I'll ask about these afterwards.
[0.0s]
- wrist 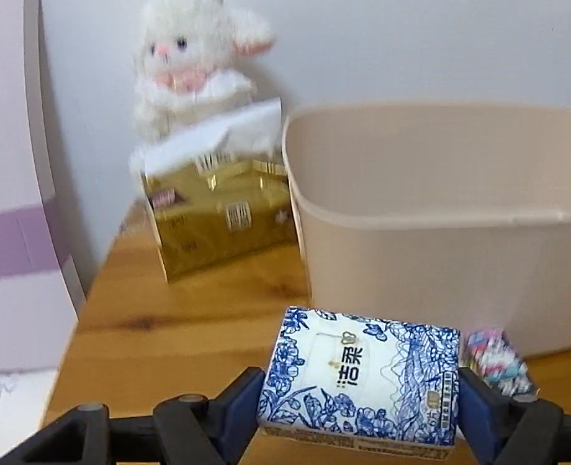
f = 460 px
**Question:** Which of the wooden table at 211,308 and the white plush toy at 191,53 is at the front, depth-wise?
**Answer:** wooden table

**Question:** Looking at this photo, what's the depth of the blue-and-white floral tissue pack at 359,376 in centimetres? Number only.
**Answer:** 14

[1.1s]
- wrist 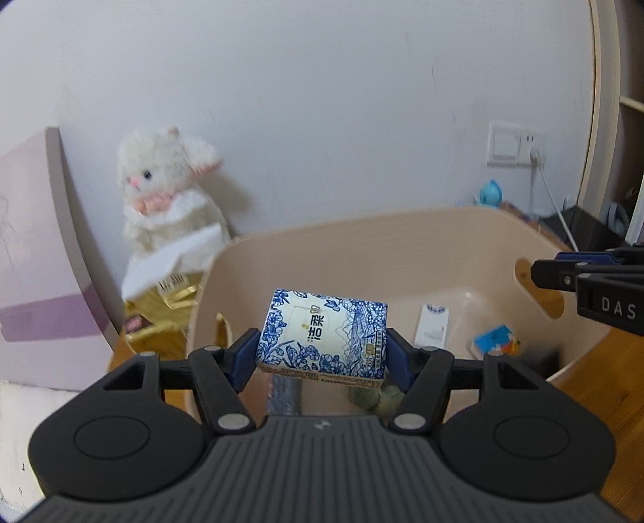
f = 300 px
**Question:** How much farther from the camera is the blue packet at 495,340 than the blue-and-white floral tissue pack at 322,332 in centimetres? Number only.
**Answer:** 12

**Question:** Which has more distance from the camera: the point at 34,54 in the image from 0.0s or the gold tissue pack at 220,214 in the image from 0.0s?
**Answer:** point at 34,54 in the image from 0.0s

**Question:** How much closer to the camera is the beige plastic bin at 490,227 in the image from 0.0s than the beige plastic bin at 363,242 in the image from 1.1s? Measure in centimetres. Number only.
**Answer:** 9

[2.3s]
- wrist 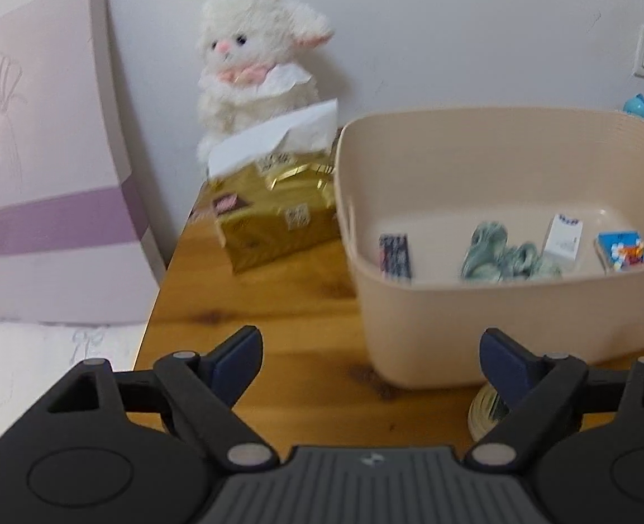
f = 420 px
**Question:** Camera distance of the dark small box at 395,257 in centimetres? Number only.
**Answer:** 35

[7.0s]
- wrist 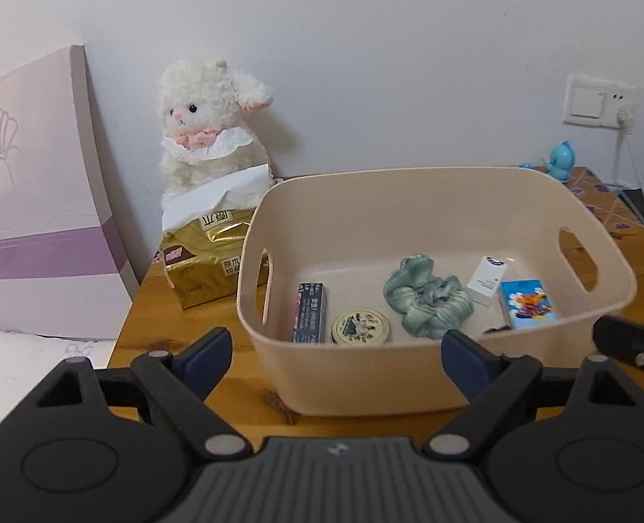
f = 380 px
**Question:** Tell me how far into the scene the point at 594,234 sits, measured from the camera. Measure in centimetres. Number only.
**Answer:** 28

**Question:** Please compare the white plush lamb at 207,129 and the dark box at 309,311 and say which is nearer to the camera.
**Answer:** dark box

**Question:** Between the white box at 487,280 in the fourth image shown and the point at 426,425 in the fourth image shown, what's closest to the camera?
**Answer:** point at 426,425 in the fourth image shown

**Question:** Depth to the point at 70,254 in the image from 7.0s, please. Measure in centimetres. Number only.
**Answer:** 58

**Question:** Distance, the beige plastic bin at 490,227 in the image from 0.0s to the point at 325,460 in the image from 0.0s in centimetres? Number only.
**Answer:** 15

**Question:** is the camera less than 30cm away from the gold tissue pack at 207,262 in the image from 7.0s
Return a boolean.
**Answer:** False

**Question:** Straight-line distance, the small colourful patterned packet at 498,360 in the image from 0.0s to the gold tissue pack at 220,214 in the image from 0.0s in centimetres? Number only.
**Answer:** 25

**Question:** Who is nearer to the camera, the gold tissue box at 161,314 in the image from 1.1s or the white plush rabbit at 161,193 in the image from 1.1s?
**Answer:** gold tissue box

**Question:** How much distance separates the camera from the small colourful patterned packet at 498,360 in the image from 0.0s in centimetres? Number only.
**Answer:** 22

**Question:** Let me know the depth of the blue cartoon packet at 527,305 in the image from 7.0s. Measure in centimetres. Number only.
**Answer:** 34

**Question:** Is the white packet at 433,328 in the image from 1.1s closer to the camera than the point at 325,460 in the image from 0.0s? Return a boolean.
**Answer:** False

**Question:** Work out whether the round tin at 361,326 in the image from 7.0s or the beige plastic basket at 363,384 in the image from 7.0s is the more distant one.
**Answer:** round tin

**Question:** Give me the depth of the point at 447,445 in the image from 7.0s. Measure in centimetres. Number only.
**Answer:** 6

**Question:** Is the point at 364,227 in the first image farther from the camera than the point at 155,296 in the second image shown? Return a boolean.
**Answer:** False

